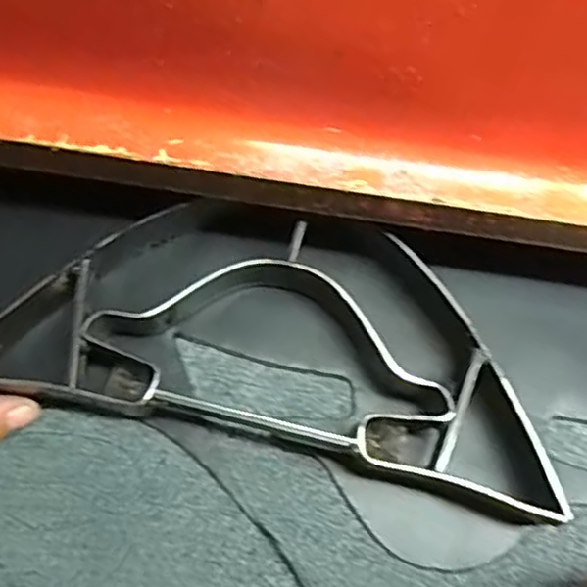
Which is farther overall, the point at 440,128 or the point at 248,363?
the point at 248,363

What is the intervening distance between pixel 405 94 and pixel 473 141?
40 mm

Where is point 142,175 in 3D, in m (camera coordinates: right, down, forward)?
(-0.068, -0.053, 0.309)

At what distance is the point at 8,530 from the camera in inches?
11.93

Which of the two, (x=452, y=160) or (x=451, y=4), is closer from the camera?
(x=451, y=4)

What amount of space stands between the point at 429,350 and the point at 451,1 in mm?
178

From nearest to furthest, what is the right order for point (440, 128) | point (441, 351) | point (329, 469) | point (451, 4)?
1. point (451, 4)
2. point (440, 128)
3. point (329, 469)
4. point (441, 351)

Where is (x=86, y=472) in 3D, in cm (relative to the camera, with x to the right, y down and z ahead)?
(-9.7, 8.4, 31.4)

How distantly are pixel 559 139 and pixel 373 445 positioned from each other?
0.153 meters

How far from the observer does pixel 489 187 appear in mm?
303

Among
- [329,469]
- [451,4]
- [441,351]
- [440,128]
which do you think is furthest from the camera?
[441,351]

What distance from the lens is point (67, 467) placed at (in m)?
0.315

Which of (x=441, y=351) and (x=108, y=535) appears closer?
(x=108, y=535)

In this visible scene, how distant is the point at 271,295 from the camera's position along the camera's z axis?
1.148 ft

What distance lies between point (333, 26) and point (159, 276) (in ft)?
0.531

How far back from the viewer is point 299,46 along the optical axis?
0.851 feet

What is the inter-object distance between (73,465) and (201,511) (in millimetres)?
64

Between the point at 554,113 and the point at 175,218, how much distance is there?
18.2cm

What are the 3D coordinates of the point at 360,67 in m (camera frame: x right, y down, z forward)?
(0.025, -0.085, 0.265)

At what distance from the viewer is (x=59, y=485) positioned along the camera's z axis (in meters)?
0.312

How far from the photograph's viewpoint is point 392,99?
27.8 cm

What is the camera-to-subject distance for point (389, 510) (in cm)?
31.8

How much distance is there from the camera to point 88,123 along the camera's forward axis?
11.92 inches
